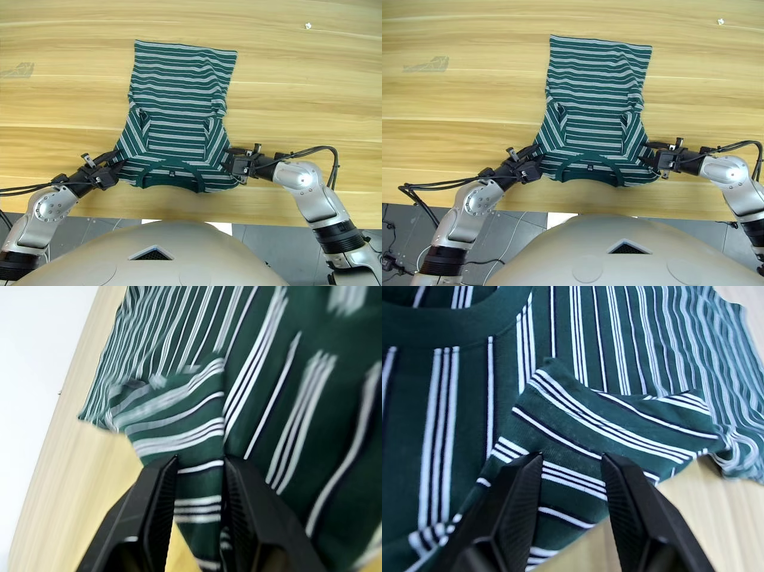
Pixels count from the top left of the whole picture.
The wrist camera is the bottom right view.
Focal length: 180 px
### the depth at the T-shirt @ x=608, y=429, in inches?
4.9

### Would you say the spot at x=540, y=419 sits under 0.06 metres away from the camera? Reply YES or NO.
NO.

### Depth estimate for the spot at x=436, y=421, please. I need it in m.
0.095

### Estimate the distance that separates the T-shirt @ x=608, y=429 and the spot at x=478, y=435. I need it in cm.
8.1

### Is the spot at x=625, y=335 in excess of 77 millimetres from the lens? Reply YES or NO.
YES.

